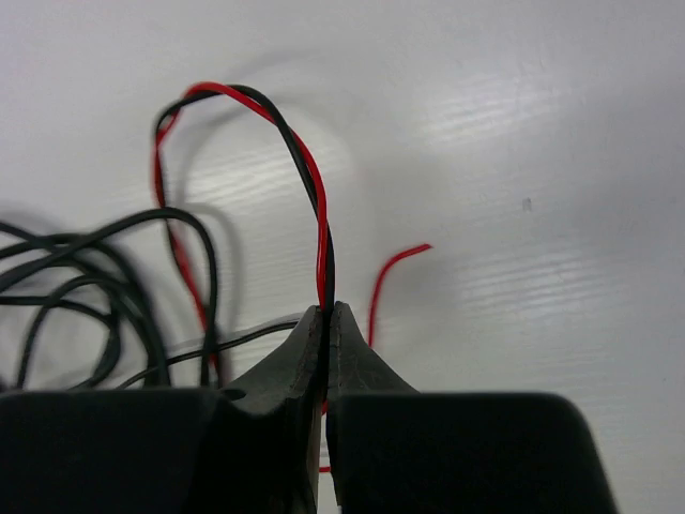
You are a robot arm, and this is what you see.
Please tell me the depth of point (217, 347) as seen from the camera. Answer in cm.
roughly 20.2 cm
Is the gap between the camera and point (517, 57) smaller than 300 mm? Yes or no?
yes
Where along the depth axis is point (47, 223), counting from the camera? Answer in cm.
roughly 20.1 cm
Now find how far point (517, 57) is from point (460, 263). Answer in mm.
roughly 84 mm
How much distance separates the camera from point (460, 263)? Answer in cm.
roughly 18.1 cm
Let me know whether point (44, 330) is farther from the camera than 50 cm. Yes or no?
no
